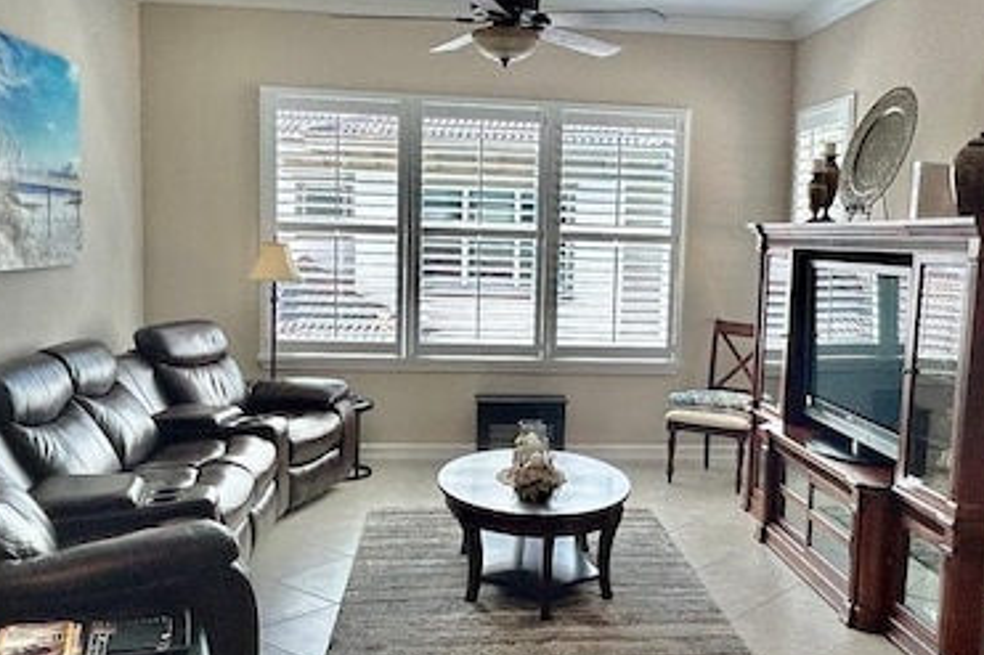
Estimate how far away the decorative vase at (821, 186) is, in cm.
498.4
